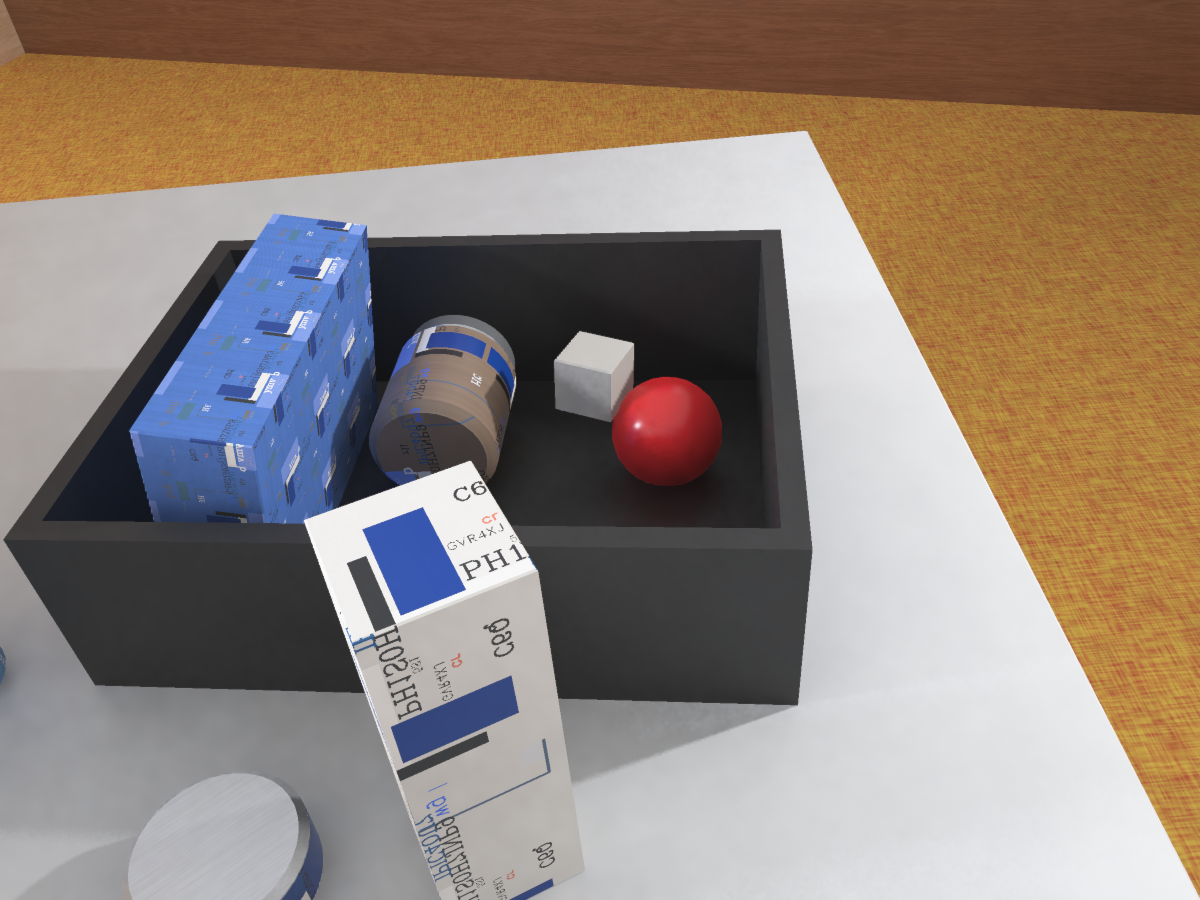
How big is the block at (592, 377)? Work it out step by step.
Real size ≈ 5.2 cm
Edges: (584, 415), (601, 336)
Size in pixels = √((601 − 584)² + (415 − 336)²) = 81 px
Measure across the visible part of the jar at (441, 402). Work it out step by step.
Real size ≈ 8.0 cm
Edges: (386, 389), (507, 418)
Size in pixels = √((507 − 386)² + (418 − 389)²) = 124 px
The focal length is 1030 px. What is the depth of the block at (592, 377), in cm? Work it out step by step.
Distance = focal length × real size / size in pixels = 1030 × 5.2 / 81 = 66.1 cm
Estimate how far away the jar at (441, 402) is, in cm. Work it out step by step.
Distance = focal length × real size / size in pixels = 1030 × 8.0 / 124 = 66.5 cm
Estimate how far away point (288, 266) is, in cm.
63.1
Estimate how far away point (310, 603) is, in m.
0.533
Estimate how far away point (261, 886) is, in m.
0.461
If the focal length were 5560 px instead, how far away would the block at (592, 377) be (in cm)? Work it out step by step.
Distance = focal length × real size / size in pixels = 5560 × 5.2 / 81 = 356.9 cm
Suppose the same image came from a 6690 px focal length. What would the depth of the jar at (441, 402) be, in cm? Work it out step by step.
Distance = focal length × real size / size in pixels = 6690 × 8.0 / 124 = 431.6 cm
